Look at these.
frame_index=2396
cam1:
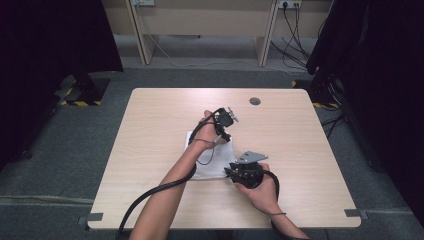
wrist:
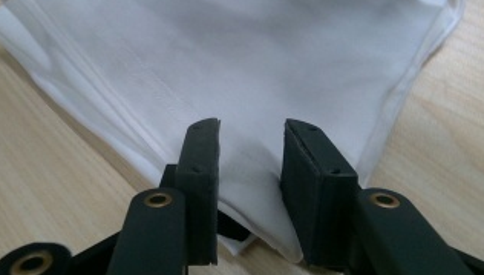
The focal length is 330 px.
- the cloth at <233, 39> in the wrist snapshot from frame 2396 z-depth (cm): 16.4
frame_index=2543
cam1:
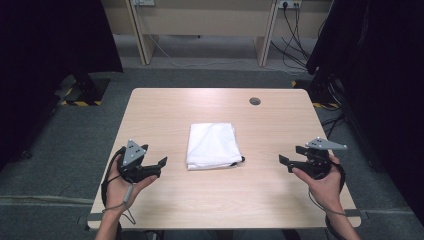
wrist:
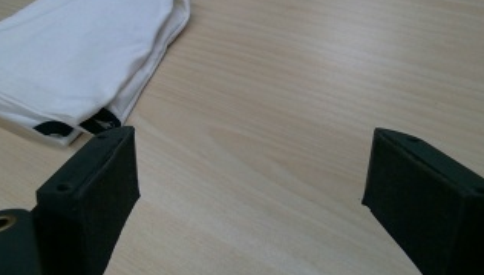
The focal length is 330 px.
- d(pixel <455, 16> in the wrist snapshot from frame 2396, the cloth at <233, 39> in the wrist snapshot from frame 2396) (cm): 11.8
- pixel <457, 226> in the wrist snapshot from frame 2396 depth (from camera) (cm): 12.1
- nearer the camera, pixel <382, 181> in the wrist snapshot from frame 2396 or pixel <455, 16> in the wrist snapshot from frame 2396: pixel <382, 181> in the wrist snapshot from frame 2396
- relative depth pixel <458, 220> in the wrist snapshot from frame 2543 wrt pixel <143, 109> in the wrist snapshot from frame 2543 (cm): -17.6
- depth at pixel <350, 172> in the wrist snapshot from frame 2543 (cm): 21.0
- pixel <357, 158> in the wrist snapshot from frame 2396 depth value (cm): 11.6
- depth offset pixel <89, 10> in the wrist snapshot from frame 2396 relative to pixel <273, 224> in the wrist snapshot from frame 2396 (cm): 6.6
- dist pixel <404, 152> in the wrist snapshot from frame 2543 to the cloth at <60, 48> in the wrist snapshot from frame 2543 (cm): 27.1
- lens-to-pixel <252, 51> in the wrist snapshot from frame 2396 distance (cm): 16.2
